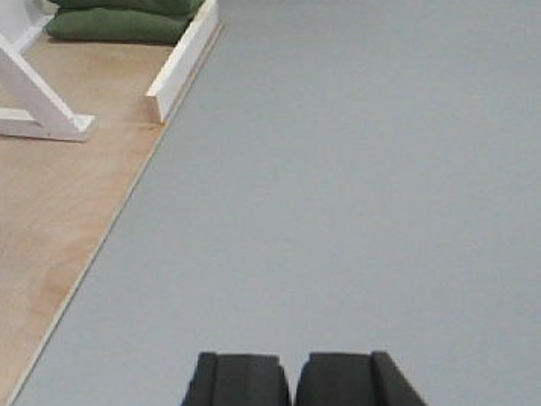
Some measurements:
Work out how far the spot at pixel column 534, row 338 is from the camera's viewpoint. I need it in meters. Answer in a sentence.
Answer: The spot at pixel column 534, row 338 has a depth from the camera of 1.321 meters.
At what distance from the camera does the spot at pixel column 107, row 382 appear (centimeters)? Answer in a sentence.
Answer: The depth of the spot at pixel column 107, row 382 is 127.2 centimeters.
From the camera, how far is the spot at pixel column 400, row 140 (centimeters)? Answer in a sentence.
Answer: The distance from the camera to the spot at pixel column 400, row 140 is 185.7 centimeters.
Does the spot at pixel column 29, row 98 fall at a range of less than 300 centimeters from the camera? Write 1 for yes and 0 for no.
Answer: 1
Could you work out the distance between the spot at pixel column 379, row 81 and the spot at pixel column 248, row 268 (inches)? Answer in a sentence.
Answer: In the real scene, the spot at pixel column 379, row 81 and the spot at pixel column 248, row 268 are separated by 33.4 inches, point to point.
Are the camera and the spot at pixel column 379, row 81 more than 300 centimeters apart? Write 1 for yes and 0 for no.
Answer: 0
